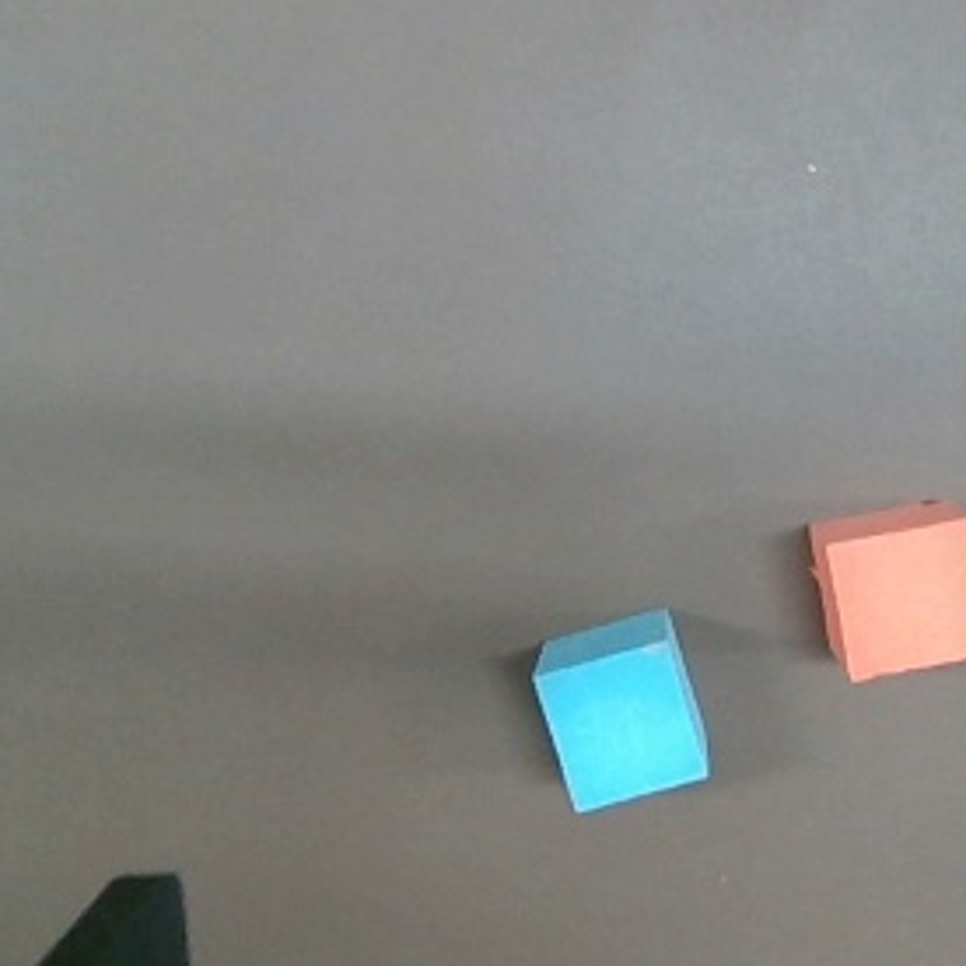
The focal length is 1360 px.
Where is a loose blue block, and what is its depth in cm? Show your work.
Pixel: (621, 715)
Opposite edges: (596, 629), (644, 797)
Apparent size = √((644 - 596)² + (797 - 629)²) = 175 px
Real size ≈ 7.3 cm
Depth = focal length · real size / apparent size = 1360 · 7.3 / 175 = 56.7 cm
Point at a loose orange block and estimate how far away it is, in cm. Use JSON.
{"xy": [901, 596], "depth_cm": 55.8}
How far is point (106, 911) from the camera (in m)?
0.134
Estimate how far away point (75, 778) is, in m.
0.616
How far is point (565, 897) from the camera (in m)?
0.625
